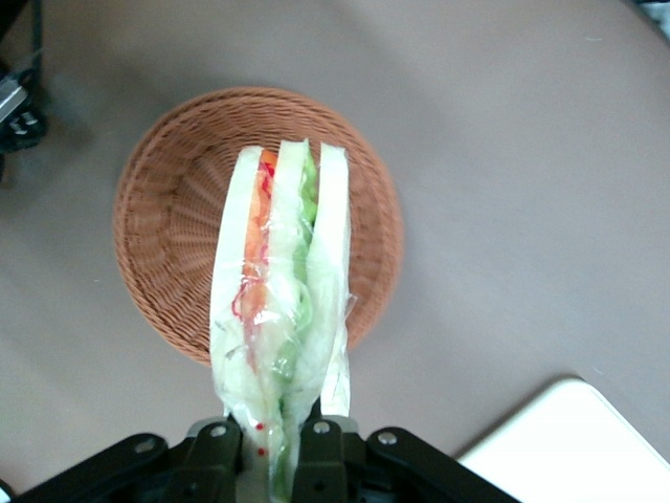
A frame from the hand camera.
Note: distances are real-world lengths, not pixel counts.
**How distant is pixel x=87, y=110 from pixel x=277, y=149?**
0.223 m

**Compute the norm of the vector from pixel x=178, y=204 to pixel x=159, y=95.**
0.119 m

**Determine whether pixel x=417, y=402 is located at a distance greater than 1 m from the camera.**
no

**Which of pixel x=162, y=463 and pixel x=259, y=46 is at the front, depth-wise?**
pixel x=162, y=463

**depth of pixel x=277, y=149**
0.427 m

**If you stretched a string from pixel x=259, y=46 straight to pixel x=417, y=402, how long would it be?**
0.439 m

